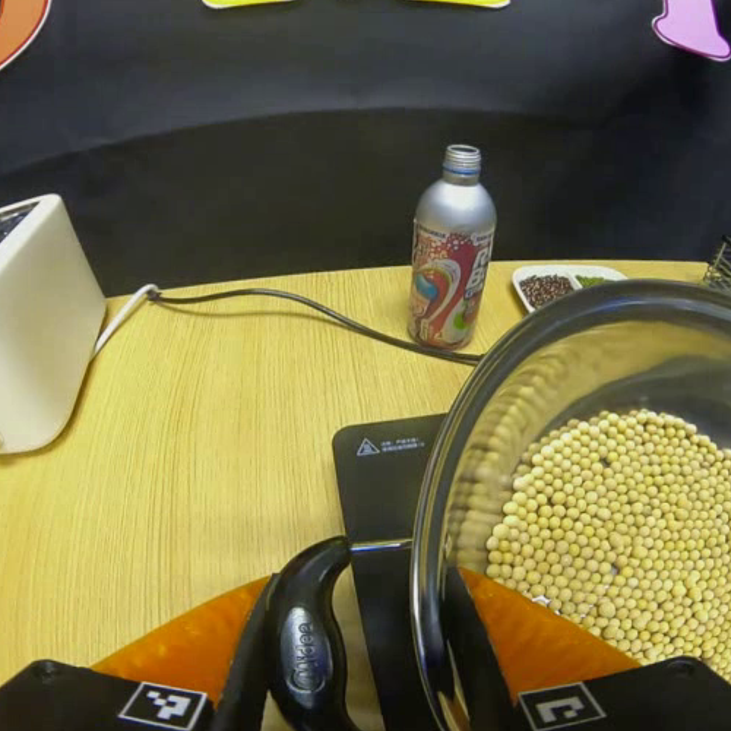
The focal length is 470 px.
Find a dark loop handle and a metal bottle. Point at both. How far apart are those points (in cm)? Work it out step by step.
Dark loop handle: pixel (313, 670), depth ≈ 10.2 cm
Metal bottle: pixel (456, 217), depth ≈ 28.6 cm
Difference across the image ≈ 22.2 cm
Depth difference = 28.6 − 10.2 = 18.4 cm
Straight-line distance = √(difference across the image² + depth difference²) = √(22.2² + 18.4²) = 28.8 cm
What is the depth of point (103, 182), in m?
0.425
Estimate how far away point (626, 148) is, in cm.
52.5
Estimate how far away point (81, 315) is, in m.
0.334
